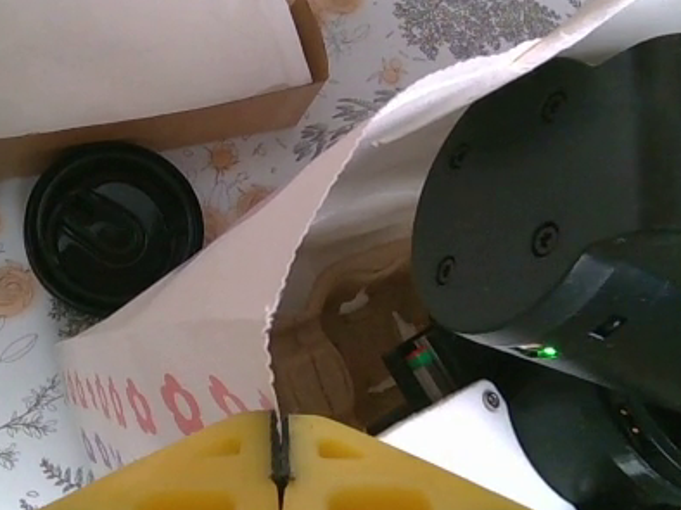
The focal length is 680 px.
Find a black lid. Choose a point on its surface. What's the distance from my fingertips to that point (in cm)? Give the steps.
Where the fingertips would meet: pixel (279, 448), depth ≈ 9.4 cm
Black lid: pixel (113, 222), depth ≈ 35.8 cm
Ahead = object depth - fingertip depth = 35.8 - 9.4 = 26.4 cm
Right of the fingertips ≈ -8.3 cm
Down from the fingertips ≈ -2.3 cm
Total distance = √(ahead² + right² + down²) = √(26.4² + (-8.3)² + (-2.3)²) = 27.8 cm
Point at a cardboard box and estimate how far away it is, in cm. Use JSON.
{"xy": [279, 109], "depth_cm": 39.6}
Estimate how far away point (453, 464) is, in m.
0.191
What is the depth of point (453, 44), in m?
0.488
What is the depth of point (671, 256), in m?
0.100
